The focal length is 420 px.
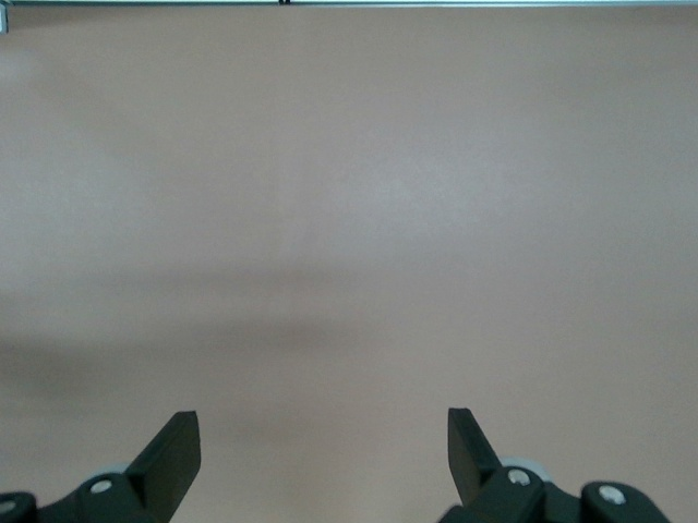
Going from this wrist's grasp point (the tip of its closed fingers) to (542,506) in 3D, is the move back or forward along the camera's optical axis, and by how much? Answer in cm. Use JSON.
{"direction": "back", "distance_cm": 6.8}

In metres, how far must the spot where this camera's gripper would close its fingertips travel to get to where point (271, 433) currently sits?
0.574

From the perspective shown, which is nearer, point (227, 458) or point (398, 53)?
point (398, 53)

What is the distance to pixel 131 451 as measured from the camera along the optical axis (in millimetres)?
691

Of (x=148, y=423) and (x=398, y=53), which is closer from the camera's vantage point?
(x=398, y=53)

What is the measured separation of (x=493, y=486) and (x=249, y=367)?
616 mm

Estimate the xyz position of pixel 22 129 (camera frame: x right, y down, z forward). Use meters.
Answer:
(-0.510, -0.208, 0.648)

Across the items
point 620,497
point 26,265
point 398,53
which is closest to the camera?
point 620,497

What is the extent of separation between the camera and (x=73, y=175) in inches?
25.69

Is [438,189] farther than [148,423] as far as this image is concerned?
No

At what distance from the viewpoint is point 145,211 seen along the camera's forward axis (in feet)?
2.149

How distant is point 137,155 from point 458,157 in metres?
0.491

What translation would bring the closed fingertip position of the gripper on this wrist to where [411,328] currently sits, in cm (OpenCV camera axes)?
(10.4, 4.2, 49.6)

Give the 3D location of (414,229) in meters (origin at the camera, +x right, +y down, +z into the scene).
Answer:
(0.097, -0.052, 0.646)

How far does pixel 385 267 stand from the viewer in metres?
0.653

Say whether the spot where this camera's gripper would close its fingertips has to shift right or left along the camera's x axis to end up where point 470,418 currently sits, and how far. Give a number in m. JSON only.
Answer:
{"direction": "right", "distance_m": 0.050}

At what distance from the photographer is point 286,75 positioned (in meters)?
0.630

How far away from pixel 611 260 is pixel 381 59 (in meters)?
0.464

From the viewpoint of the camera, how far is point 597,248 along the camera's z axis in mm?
641

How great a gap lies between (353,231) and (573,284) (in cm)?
34.8

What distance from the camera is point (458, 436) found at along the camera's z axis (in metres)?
0.132

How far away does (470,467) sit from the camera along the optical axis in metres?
0.119

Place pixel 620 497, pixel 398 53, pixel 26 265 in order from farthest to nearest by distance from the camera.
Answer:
pixel 26 265 > pixel 398 53 > pixel 620 497

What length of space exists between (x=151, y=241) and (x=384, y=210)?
1.206 ft

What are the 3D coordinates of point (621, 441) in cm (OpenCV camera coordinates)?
(43.0, 28.6, 66.8)

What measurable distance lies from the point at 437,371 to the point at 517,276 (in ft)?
0.632

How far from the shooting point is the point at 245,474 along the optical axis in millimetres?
690
